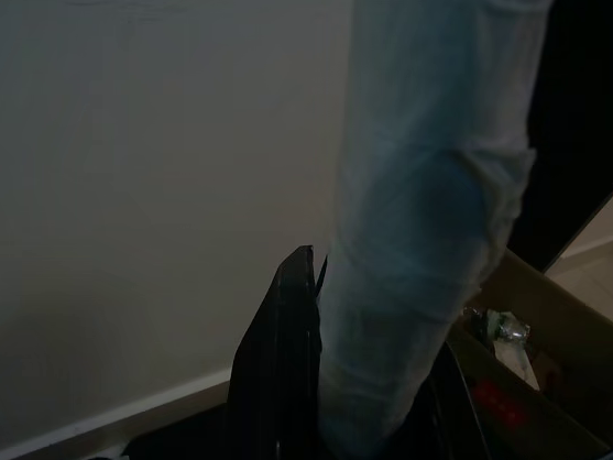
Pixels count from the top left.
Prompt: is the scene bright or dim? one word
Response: Dim

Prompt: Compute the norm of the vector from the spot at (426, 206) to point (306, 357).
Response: The real-world distance between the spot at (426, 206) and point (306, 357) is approximately 29 millimeters.

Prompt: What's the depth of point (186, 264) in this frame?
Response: The camera sees point (186, 264) at a depth of 482 millimeters.

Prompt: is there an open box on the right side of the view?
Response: Yes, there's an open box with some stuff in it at the lower right.

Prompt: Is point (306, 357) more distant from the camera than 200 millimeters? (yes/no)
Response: No

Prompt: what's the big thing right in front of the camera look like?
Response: It's a long, pale bluish, wrinkled tube-like shape, though it's too dark to say exactly what it is.

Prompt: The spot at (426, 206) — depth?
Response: The distance from the camera to the spot at (426, 206) is 65 millimeters.

